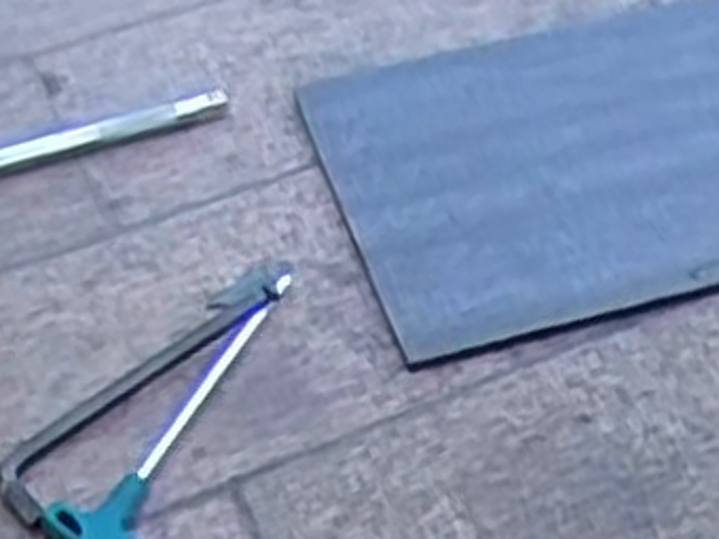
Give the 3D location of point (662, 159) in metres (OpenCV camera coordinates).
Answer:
(0.174, -0.063, 0.824)

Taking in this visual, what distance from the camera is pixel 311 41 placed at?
3.067 ft

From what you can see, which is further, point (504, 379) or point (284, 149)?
point (284, 149)

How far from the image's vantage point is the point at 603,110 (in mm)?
861

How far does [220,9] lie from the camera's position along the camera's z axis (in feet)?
3.137

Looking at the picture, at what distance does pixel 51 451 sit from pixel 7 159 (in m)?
0.228

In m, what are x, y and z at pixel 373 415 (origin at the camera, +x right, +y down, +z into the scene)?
(0.007, 0.072, 0.714)

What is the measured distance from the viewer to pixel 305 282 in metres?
0.785

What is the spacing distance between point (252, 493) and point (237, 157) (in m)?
0.248

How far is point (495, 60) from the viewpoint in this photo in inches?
35.93

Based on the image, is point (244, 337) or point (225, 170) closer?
point (244, 337)

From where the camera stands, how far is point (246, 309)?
0.756 m

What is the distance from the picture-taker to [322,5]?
96.1 cm

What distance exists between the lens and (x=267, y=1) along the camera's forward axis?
0.967 metres

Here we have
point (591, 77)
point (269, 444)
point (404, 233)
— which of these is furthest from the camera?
point (591, 77)

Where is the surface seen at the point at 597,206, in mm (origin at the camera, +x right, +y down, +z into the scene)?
(132, -35, 801)

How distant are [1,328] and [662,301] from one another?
347 mm

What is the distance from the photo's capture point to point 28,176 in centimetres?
85.6

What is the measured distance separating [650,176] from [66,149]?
346mm

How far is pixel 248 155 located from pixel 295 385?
0.186 metres

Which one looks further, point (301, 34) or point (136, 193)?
point (301, 34)

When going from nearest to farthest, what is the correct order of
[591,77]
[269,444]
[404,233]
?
1. [269,444]
2. [404,233]
3. [591,77]

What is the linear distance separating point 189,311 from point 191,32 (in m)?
0.252
